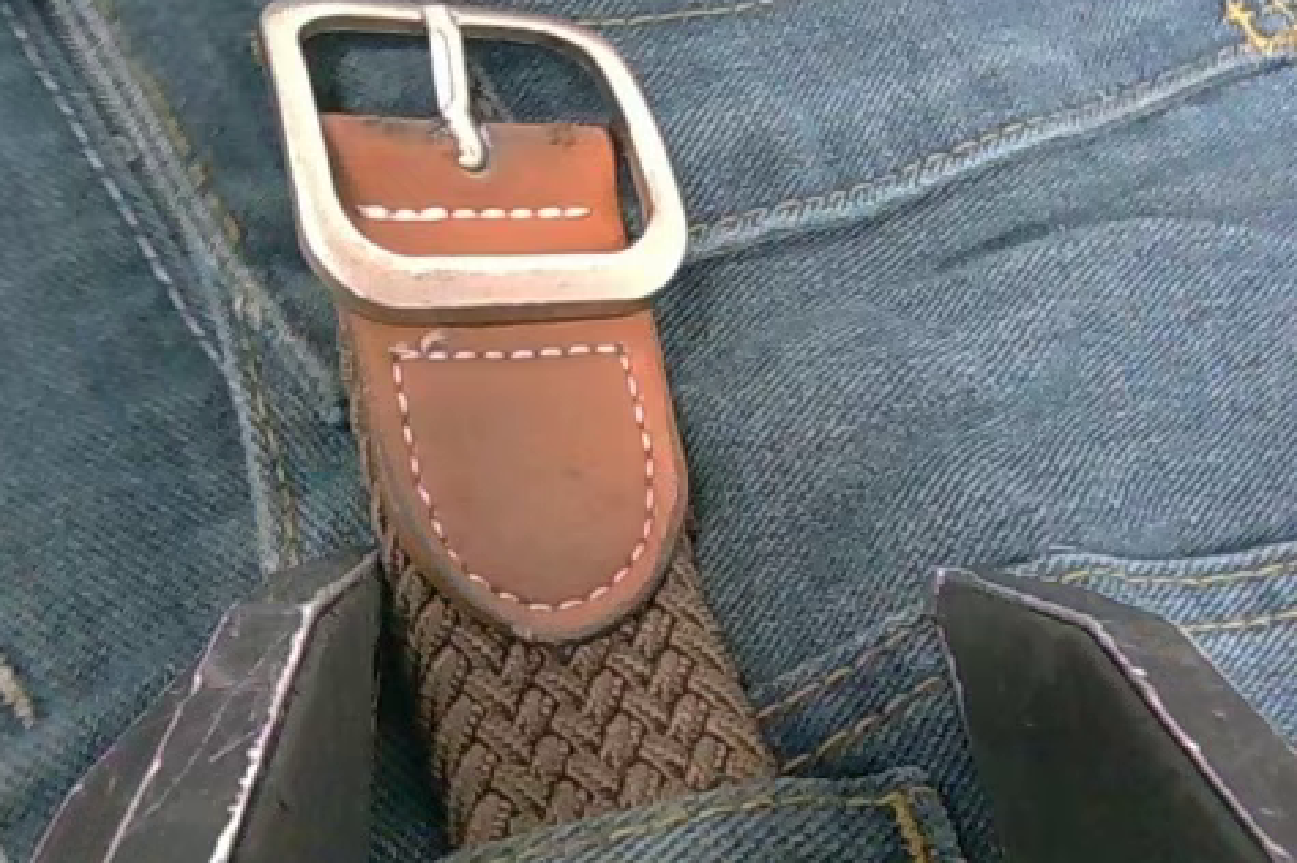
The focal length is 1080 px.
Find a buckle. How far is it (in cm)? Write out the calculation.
Pixel: (591, 282)
Edge pixels: (288, 159), (667, 159)
Apparent span = 667 - 288 = 379 px
Actual span ≈ 4.3 cm
Distance = focal length · actual span / apparent span = 1080 · 4.3 / 379 = 12.3 cm
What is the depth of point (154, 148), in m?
0.116
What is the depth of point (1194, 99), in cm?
15.4
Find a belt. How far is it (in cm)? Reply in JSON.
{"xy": [471, 247], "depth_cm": 11.2}
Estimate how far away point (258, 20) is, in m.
0.126
